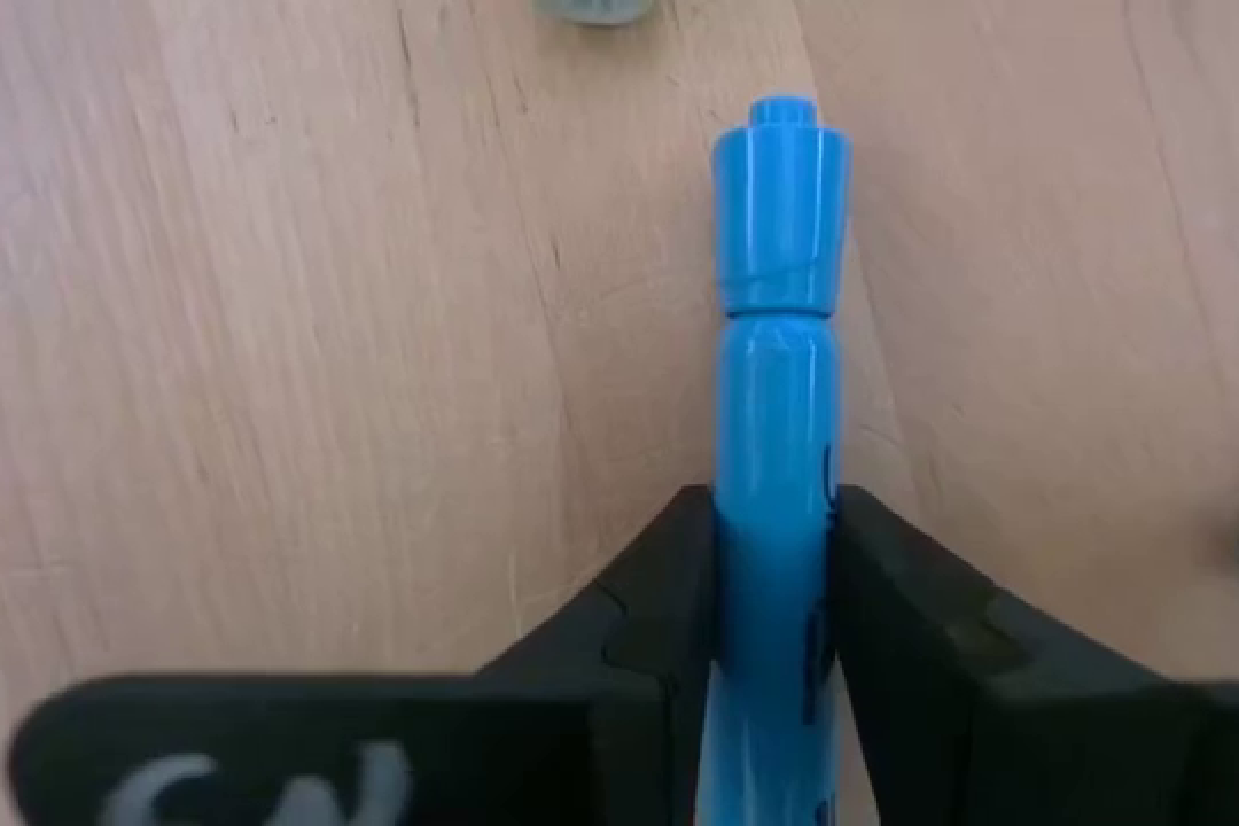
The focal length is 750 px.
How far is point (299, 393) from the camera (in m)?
0.099
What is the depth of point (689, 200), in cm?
9.7
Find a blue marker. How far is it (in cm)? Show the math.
Pixel: (781, 159)
Endpoints: (717, 461), (836, 463)
Size in the image = √((836 − 717)² + (463 − 461)²) = 119 px
True size ≈ 1.4 cm
Depth = focal length × true size / size in the image = 750 × 1.4 / 119 = 8.8 cm
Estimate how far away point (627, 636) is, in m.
0.064
